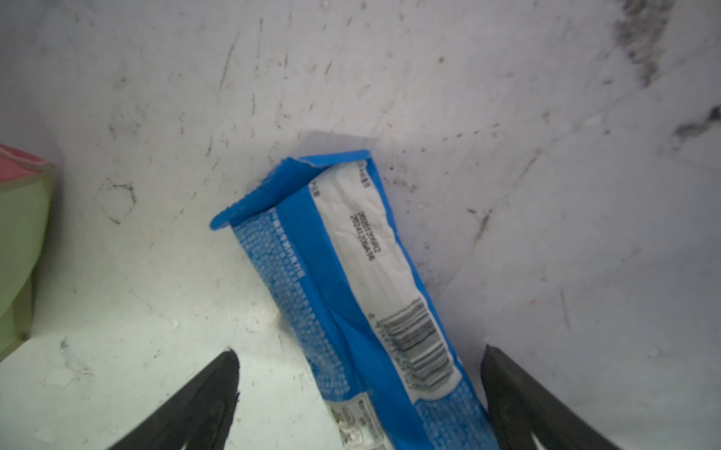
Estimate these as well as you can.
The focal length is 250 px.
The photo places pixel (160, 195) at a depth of 4.6 inches.
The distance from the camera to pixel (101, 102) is 4.6 inches.
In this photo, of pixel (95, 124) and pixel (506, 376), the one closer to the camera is pixel (506, 376).
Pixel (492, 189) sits 3.5 inches from the camera.
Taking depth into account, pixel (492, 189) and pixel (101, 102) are 6.9 inches apart.
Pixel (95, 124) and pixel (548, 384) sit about 8.7 inches from each other.
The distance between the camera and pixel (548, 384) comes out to 3.7 inches.
